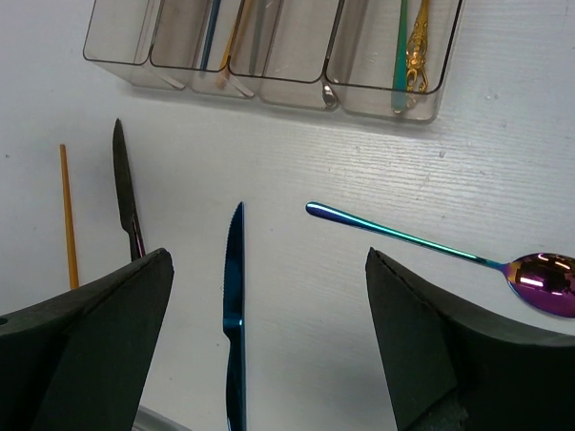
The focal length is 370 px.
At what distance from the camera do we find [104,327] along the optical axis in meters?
0.093

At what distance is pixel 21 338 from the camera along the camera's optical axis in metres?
0.064

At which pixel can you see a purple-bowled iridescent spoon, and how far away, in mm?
(427, 245), 285 mm

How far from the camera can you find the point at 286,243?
32.3 centimetres

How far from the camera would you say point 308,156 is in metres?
0.323

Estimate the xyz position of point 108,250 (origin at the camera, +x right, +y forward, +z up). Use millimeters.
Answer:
(-188, 387, -36)

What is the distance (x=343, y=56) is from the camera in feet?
1.046

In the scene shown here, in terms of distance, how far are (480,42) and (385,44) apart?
71 millimetres

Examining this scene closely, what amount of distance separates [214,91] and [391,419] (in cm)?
32.3

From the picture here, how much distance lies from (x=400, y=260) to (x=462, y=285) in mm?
48

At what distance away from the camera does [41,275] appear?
41.7 centimetres

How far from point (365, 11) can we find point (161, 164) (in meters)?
0.235

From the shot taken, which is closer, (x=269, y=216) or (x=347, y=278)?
(x=347, y=278)

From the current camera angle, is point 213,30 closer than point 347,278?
No

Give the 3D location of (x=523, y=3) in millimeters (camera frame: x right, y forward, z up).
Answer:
(176, 277, 158)

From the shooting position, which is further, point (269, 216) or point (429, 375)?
point (269, 216)

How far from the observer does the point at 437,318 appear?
3.26 inches

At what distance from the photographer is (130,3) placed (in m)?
0.392
